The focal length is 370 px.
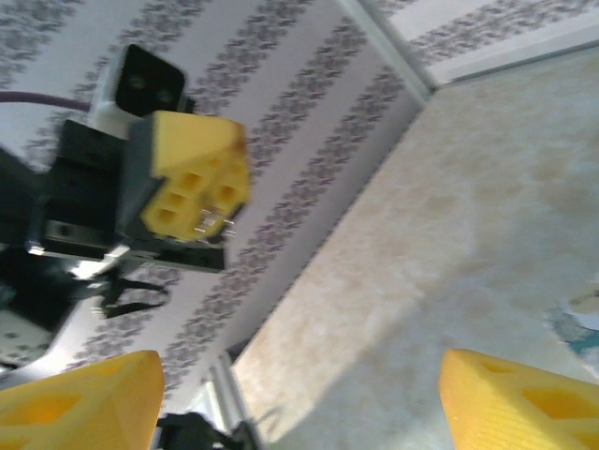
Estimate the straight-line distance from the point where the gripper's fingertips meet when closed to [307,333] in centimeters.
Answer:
52.3

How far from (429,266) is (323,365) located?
0.666 ft

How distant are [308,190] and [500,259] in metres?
0.446

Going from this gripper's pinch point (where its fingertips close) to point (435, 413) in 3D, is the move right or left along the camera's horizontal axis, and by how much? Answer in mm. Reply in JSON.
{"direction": "right", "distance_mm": 134}

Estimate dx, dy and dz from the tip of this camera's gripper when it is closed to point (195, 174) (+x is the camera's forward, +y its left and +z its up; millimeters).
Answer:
(73, 48, 60)

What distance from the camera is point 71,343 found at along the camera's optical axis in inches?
26.22

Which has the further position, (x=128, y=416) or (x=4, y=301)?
(x=4, y=301)

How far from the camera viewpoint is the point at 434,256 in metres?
0.491

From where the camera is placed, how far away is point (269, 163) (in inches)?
29.53

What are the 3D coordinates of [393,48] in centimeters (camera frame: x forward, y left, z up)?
(78.1, -20.0, 38.5)

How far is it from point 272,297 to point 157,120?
664 mm

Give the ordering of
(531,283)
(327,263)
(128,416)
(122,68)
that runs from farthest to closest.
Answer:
(327,263), (531,283), (122,68), (128,416)

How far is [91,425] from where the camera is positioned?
63 millimetres

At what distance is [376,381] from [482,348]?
132 mm

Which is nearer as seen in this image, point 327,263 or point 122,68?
point 122,68

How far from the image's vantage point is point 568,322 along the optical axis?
0.254 metres

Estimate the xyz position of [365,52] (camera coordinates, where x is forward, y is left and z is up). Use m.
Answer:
(0.785, -0.141, 0.379)

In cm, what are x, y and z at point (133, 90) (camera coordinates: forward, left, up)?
(21.3, 9.7, 8.1)

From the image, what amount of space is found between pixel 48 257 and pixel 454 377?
0.833 ft

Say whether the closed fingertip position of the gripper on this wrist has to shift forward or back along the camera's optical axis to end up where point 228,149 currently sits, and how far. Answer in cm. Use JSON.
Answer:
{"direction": "forward", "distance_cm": 6.6}

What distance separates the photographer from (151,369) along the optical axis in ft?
0.284

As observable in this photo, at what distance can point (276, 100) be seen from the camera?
2.410 ft

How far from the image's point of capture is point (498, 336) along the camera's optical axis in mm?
362

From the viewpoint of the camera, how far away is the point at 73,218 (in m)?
0.184

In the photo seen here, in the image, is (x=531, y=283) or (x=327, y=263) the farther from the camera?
(x=327, y=263)

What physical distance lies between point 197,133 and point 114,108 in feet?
0.263

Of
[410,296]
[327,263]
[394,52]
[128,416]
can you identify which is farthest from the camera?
[394,52]
